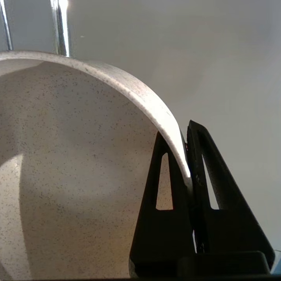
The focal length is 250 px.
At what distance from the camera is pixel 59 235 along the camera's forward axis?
181 millimetres

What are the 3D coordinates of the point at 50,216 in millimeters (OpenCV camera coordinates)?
(-63, 54, 183)

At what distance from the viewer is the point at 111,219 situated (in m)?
0.18

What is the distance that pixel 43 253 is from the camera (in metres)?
0.18

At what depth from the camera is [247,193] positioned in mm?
259

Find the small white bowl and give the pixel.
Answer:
[43, 155]

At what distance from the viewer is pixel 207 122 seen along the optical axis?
9.34 inches

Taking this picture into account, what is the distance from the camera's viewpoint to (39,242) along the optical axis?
6.99 inches

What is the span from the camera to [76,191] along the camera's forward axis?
0.18 meters

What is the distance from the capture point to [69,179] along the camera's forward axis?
18.3 cm
